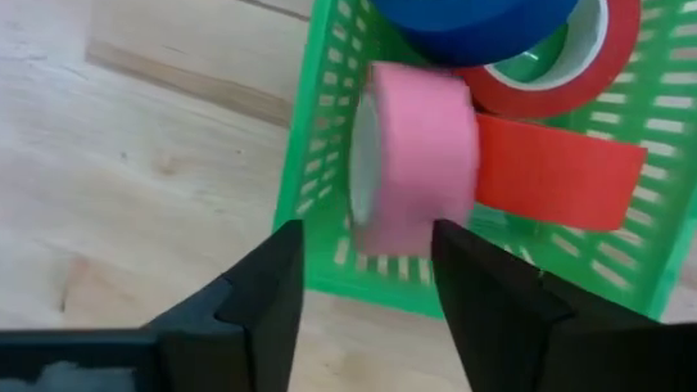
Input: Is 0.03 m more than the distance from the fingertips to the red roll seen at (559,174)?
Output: no
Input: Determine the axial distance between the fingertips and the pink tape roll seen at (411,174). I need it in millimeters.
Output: 9 mm
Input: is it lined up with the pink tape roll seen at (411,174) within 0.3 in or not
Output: no
